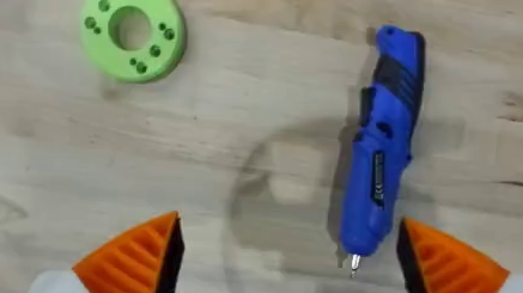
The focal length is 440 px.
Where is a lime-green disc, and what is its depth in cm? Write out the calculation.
Position in the image: (143, 65)
Edges: (83, 40), (184, 40)
Size in pixels = 184 − 83 = 101 px
Real size ≈ 8.8 cm
Distance from the camera = focal length × real size / size in pixels = 440 × 8.8 / 101 = 38.3 cm
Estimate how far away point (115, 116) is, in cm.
41.0
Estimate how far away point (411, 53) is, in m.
0.374
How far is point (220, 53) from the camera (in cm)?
40.5
